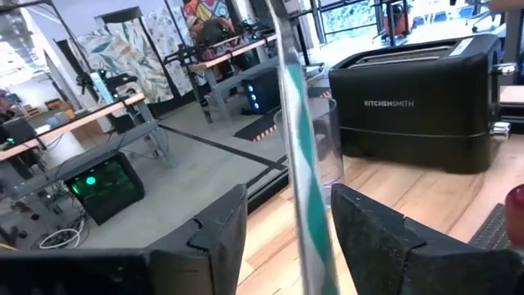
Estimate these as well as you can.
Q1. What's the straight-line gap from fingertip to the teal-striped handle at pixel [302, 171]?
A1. 12 millimeters

